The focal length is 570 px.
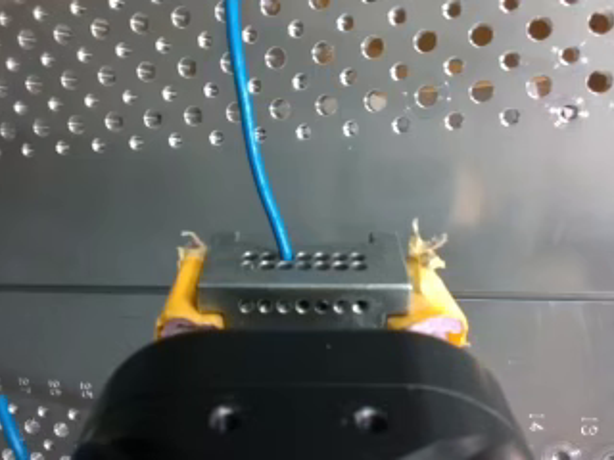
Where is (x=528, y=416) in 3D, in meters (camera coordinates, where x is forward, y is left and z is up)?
(0.242, -0.093, -0.079)

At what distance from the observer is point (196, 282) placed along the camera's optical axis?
118 mm

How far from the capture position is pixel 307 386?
3.02 inches

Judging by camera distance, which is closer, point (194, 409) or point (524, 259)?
point (194, 409)

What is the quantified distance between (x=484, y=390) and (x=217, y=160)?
7.66 inches

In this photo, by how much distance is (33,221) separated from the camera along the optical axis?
28.9cm

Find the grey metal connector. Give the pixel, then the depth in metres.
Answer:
(304, 278), 0.112 metres

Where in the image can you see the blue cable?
[252,144]

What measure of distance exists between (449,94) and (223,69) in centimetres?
9.5

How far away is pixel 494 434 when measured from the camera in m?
0.07

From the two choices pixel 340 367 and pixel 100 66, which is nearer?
pixel 340 367

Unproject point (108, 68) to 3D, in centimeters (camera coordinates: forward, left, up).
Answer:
(26.0, 9.0, 7.3)

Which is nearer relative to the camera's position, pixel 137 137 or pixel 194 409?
pixel 194 409

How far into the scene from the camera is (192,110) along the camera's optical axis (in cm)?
25.5

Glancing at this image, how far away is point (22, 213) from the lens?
0.950ft

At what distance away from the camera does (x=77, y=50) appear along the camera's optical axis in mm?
262

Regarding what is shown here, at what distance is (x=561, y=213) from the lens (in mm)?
222

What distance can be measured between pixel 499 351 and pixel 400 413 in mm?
183

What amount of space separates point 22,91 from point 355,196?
0.550ft
